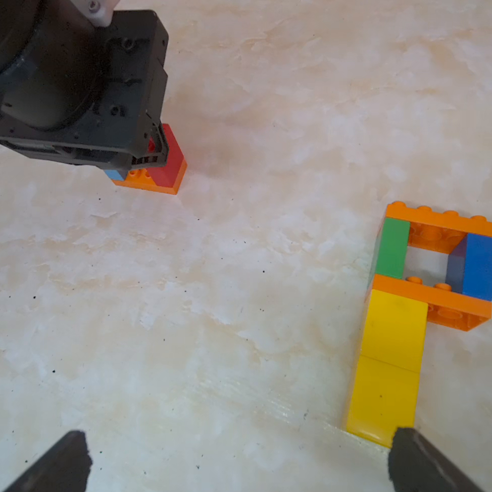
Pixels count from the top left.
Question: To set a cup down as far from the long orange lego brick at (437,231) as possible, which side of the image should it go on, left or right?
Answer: left

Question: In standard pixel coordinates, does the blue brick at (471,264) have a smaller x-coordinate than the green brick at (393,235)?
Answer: no

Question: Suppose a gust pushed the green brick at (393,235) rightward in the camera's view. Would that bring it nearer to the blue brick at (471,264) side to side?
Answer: yes

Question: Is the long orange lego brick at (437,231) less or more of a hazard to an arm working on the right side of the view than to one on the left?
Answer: more

